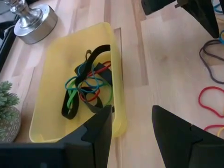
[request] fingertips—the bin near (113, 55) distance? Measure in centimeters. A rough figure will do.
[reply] 14 centimeters
